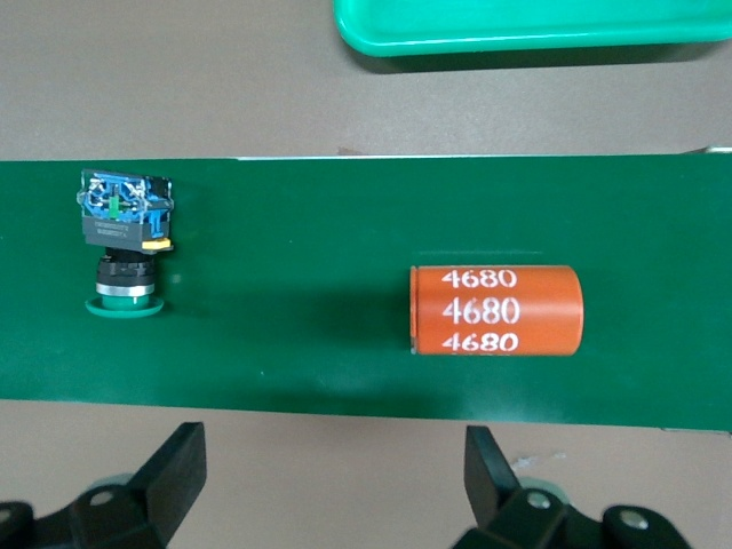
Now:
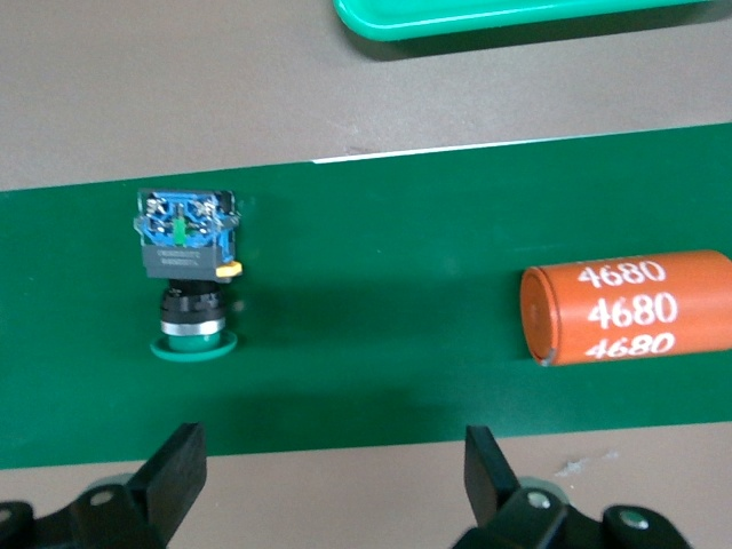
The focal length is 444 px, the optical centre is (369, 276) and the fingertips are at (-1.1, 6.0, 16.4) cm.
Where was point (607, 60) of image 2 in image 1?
[584, 88]
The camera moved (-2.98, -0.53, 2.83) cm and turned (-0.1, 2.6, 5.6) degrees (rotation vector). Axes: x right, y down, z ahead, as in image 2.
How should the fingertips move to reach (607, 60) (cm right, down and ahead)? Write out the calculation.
Match in image 1: (584, 88)
Lens distortion: small
Corrected for the turn = (584, 88) rotated by (0.1, -2.6, -5.6) degrees = (541, 72)
Parallax in x = 541 − 607 = -66 px
Pixels from centre = 541 − 369 = 172 px
Depth = (focal length × move right − pixels from centre × move ahead) ÷ parallax = (444 × (-2.98) − 172 × 2.83) ÷ (-66) = (-1323.12 − 486.76) ÷ (-66) = -1809.88 ÷ (-66) = 27.4 cm
Right of the camera ≈ 14.9 cm
Down from the camera ≈ -13.5 cm
Offset = (right, down, depth) − fingertips = (14.9, -13.5, 27.4) − (-1.1, 6.0, 16.4) = (16.0, -19.5, 11.0) cm
Would the fingertips close on that exact spot? no
